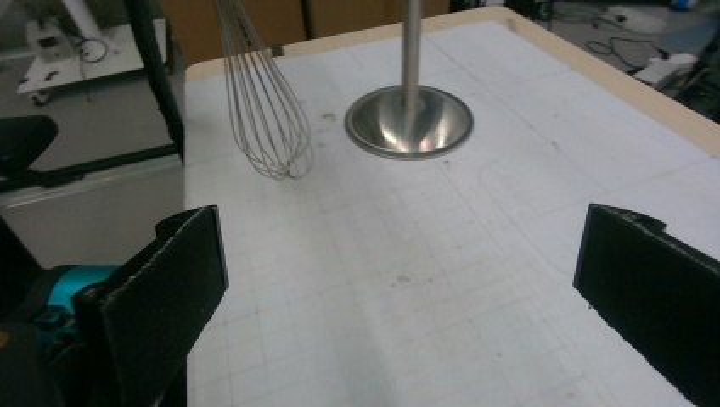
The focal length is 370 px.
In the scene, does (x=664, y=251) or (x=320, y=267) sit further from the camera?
(x=320, y=267)

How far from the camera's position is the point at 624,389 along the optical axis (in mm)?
220

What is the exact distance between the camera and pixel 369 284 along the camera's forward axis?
0.28 metres

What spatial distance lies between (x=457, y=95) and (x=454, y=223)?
0.698 ft

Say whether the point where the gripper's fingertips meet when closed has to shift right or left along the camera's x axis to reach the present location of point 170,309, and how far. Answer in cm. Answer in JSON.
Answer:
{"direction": "left", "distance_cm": 4.5}

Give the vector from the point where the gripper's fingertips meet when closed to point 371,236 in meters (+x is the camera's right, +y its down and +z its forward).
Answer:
(0.001, 0.022, 0.200)

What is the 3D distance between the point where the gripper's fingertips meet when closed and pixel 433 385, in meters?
0.16

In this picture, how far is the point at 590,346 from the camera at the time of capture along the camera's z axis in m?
0.24

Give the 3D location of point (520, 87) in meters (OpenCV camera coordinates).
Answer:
(0.204, -0.147, 0.467)

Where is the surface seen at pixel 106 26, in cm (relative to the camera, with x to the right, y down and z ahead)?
(-181.8, -127.0, 262.7)

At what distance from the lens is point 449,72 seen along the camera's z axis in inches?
19.83

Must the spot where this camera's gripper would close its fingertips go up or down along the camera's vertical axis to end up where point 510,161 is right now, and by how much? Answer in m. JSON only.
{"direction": "up", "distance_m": 0.048}

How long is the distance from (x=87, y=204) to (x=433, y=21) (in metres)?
1.46

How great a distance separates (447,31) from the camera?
1.968ft

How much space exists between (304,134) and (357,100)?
8.9cm

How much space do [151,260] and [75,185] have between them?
72.18 inches

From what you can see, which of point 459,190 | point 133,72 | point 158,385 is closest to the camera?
point 158,385

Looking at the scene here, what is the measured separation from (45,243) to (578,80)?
1.67m

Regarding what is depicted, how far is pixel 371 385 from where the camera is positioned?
23.0 cm

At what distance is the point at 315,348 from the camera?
0.814 feet

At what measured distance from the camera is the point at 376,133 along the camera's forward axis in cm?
40.7

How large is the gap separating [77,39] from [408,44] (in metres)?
2.84

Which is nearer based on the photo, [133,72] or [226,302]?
[226,302]

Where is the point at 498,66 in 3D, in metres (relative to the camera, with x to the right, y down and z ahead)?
(0.191, -0.187, 0.506)

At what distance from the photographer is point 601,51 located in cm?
199.1

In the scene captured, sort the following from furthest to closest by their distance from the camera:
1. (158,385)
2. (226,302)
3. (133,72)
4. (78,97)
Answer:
(133,72) > (78,97) > (226,302) > (158,385)
